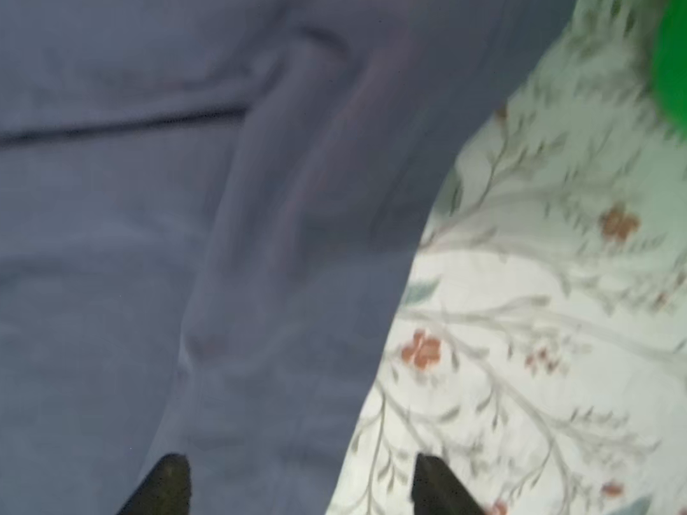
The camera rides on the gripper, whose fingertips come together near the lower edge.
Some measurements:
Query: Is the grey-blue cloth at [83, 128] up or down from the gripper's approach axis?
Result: Up.
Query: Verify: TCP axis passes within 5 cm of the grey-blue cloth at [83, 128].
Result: No.
